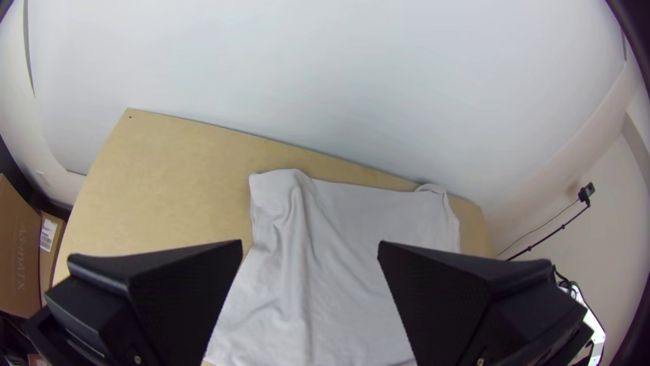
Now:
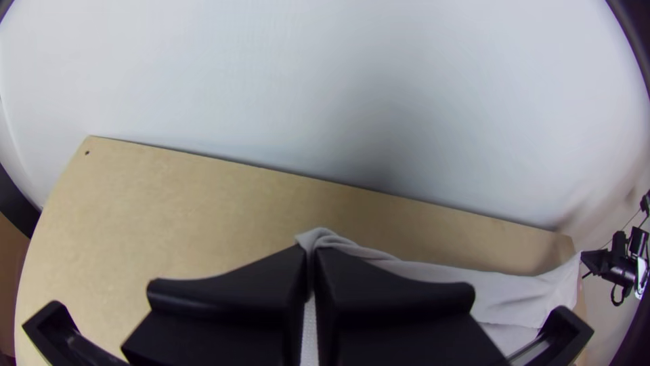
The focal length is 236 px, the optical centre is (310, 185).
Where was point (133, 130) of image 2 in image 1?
[161, 107]
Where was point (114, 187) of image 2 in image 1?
[153, 133]
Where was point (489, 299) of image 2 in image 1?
[348, 207]
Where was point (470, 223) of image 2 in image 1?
[338, 165]
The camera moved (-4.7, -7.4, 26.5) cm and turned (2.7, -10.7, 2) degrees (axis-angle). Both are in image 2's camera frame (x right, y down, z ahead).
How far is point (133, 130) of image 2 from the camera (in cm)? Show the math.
Same point in image 1: (161, 107)
Lens distortion: too large to triangulate
Depth ≈ 19.7 cm
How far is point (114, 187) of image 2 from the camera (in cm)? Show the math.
Same point in image 1: (153, 133)
Lens distortion: too large to triangulate
Depth ≈ 16.6 cm
